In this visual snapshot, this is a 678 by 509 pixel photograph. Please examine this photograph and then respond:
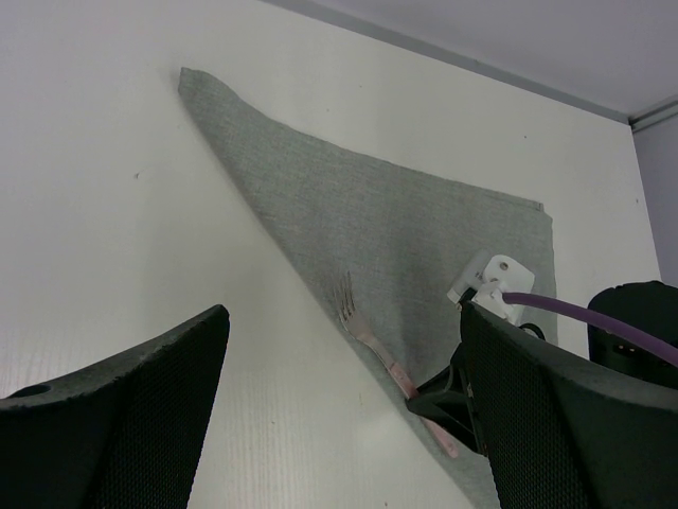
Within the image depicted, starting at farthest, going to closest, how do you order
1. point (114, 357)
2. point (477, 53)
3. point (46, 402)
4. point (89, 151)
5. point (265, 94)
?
point (477, 53) > point (265, 94) > point (89, 151) > point (114, 357) > point (46, 402)

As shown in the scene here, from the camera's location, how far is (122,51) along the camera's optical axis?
1.147ft

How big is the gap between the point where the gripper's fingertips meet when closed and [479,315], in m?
0.048

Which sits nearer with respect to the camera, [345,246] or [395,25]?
[345,246]

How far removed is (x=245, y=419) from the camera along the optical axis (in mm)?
337

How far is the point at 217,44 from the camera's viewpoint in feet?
1.282

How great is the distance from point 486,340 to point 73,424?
9.9 cm

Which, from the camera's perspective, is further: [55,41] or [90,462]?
[55,41]

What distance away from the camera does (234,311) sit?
1.148 feet

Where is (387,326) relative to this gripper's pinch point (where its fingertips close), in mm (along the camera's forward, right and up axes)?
(264, 44, -51)

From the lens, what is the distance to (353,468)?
1.216 ft

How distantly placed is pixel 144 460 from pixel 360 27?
0.512m

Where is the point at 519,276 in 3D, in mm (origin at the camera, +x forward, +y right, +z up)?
(280, 118, -13)

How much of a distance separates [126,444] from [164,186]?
30.0cm

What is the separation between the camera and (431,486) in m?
0.404

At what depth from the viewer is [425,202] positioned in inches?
18.44

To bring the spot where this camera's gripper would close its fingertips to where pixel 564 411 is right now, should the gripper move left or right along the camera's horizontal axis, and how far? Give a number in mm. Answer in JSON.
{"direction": "right", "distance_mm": 43}

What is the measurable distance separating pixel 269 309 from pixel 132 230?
127 mm

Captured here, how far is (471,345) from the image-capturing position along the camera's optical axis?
0.132 m

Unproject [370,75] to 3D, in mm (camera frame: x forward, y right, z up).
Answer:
(470, 29, 205)

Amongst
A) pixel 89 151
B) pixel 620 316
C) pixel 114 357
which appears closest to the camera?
pixel 114 357

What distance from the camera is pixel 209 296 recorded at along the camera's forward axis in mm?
342

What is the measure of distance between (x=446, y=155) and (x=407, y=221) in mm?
111

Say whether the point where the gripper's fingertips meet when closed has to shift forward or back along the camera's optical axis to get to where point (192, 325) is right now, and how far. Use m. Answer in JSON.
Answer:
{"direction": "back", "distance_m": 0.032}

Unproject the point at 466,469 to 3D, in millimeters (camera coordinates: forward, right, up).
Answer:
(422, 125, -218)

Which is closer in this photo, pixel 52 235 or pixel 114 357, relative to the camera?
pixel 114 357

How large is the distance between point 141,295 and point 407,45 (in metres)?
0.428
